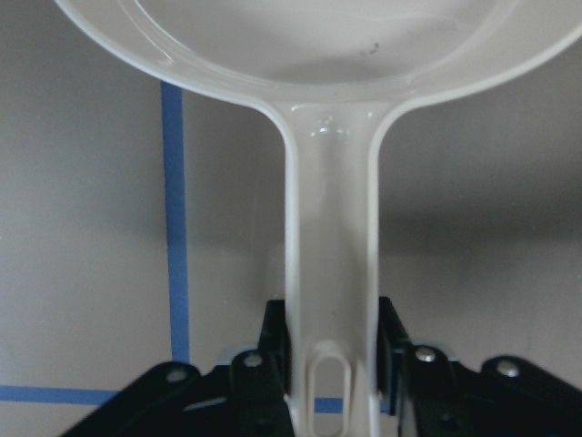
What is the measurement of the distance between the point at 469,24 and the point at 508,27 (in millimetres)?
15

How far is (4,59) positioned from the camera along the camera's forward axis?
194mm

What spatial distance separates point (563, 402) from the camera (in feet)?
0.31

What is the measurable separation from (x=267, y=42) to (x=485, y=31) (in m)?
0.09

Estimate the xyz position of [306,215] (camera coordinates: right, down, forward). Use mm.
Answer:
(3, -1, 152)

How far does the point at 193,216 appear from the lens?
0.696 ft

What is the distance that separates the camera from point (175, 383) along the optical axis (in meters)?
0.10

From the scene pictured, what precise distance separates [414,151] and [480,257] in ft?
0.21

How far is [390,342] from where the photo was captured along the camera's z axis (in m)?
0.12

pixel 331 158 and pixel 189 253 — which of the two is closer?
pixel 331 158

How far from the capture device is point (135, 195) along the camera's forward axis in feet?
0.69

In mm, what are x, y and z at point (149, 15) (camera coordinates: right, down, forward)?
(-62, -84, 176)

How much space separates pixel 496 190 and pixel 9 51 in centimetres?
23.9

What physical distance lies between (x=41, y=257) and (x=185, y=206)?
80mm

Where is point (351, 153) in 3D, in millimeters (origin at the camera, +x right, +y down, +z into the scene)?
(19, -23, 151)

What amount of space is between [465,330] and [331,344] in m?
0.11

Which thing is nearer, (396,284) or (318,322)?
(318,322)

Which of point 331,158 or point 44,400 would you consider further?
point 44,400

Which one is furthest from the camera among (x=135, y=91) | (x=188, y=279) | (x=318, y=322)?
(x=188, y=279)

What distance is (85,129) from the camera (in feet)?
0.66

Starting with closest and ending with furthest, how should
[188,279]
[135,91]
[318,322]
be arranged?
[318,322] → [135,91] → [188,279]

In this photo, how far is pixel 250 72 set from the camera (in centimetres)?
18.1

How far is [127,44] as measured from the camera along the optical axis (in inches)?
6.27
